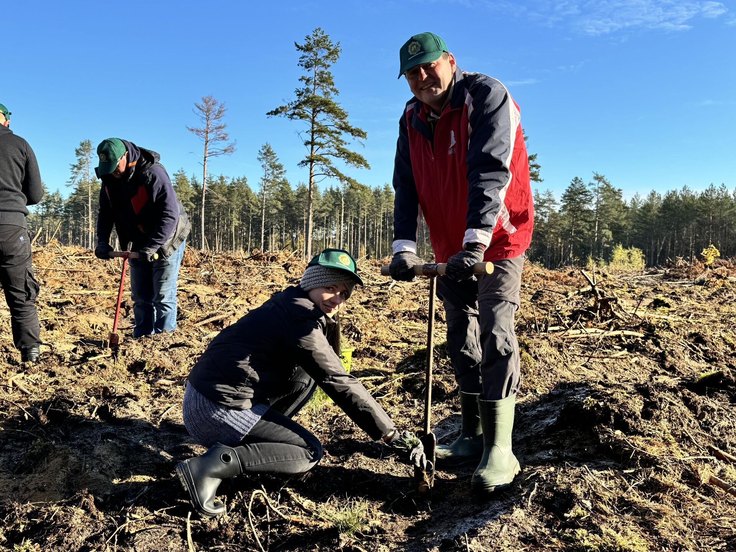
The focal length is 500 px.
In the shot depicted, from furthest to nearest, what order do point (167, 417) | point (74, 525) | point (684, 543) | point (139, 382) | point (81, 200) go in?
1. point (81, 200)
2. point (139, 382)
3. point (167, 417)
4. point (74, 525)
5. point (684, 543)

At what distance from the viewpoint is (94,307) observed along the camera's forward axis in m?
7.93

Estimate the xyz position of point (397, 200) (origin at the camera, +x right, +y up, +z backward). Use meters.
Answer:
(0.20, 0.51, -3.36)

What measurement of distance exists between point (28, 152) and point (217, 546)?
443 cm

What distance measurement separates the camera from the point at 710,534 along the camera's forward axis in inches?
83.9

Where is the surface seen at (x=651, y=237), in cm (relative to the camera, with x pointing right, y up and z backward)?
(4208, 565, -7456)

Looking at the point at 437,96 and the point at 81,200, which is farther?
the point at 81,200

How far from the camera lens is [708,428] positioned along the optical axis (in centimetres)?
322

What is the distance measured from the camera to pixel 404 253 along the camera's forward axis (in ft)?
9.86

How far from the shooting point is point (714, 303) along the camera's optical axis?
9.30 metres

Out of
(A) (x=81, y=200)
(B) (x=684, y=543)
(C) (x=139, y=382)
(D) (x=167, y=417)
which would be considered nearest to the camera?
(B) (x=684, y=543)

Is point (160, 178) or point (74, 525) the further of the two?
point (160, 178)

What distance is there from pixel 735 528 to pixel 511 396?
43.2 inches

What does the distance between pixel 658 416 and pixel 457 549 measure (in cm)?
185

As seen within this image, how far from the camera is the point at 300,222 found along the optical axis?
77188 millimetres

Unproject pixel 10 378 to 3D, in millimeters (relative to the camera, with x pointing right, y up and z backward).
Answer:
(-3190, -912, -4488)

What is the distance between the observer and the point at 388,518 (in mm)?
2629

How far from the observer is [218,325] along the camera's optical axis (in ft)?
22.3

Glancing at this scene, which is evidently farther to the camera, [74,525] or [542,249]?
[542,249]

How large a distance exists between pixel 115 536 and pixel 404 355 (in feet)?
12.5

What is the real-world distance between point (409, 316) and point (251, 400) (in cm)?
527

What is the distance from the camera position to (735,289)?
444 inches

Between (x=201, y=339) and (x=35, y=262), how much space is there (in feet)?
20.3
